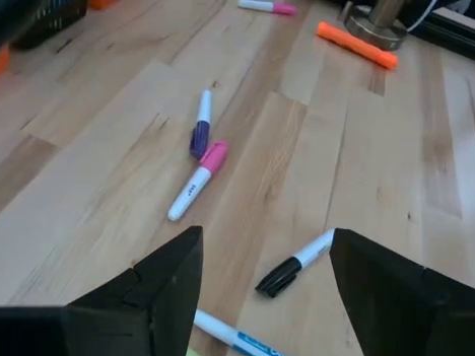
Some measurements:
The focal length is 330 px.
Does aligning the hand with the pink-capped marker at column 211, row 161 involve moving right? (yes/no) no
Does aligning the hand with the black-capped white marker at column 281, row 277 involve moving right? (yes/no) yes
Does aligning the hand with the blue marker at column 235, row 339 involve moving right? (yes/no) no
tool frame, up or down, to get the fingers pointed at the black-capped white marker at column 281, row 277 down
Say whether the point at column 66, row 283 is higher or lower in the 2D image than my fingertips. lower
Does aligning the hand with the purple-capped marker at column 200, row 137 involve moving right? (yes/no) no
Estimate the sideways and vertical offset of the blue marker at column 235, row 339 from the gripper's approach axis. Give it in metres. 0.013 m to the left, 0.100 m down
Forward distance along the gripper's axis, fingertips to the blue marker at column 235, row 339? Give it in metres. 0.059 m
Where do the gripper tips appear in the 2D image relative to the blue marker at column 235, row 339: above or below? above
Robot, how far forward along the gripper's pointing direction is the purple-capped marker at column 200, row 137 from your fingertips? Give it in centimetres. 18.8 cm
